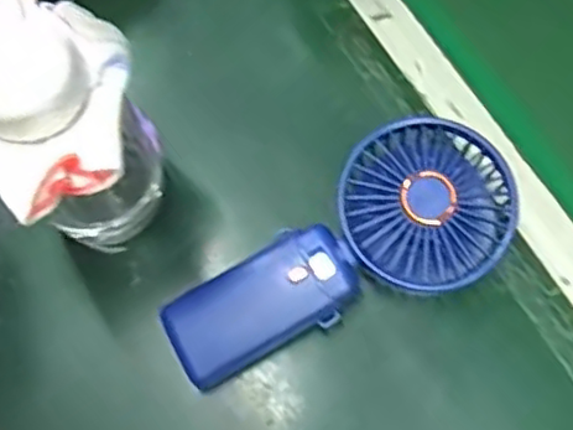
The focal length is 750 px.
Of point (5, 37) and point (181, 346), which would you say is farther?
point (181, 346)

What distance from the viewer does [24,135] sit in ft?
0.94

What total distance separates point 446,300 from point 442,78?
13.5cm

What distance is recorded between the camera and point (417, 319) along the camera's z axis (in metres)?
0.40

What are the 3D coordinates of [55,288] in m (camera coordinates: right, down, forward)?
(-0.122, 0.037, 0.411)

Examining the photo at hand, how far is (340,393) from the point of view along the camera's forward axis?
0.39 m

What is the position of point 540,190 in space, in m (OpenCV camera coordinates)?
(0.146, -0.014, 0.422)

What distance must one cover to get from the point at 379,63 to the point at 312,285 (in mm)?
145

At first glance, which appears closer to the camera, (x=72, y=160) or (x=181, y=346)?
(x=72, y=160)

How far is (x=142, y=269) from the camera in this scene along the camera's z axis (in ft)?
1.36

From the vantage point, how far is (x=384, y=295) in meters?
0.41

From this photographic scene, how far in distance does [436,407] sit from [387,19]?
22.8 cm

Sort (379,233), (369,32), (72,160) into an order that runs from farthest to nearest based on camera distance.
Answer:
1. (369,32)
2. (379,233)
3. (72,160)

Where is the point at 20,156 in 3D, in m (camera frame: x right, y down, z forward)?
(-0.101, -0.023, 0.291)

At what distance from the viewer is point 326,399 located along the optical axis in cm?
39.4

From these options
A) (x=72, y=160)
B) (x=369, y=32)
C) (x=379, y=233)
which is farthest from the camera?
(x=369, y=32)

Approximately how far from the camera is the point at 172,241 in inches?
16.60

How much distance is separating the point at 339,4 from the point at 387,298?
0.18 metres

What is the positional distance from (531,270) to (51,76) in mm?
264

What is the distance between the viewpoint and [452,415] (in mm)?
389

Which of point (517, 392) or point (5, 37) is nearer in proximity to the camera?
point (5, 37)

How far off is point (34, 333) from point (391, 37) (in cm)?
26.1

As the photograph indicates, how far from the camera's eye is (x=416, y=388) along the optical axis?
39.3cm
